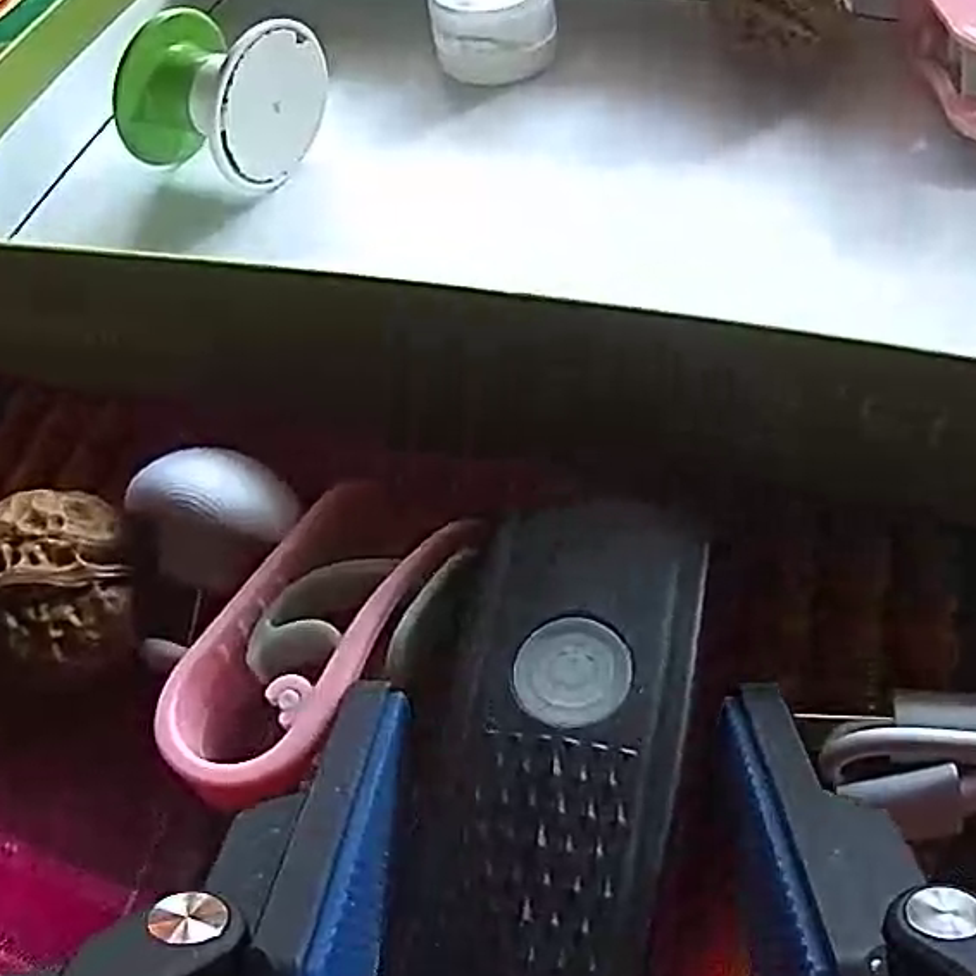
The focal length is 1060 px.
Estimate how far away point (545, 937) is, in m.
0.094
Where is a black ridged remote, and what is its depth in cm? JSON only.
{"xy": [561, 759], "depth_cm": 10.5}
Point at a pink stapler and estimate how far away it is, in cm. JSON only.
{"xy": [975, 52], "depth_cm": 18.3}
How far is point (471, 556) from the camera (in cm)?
12.8
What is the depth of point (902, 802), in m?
0.111
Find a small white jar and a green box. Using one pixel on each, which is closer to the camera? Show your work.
Small white jar: at (495, 21), depth ≈ 20.9 cm
Green box: at (733, 414), depth ≈ 13.4 cm
Compare the depths: 13.4 < 20.9
Closer: green box
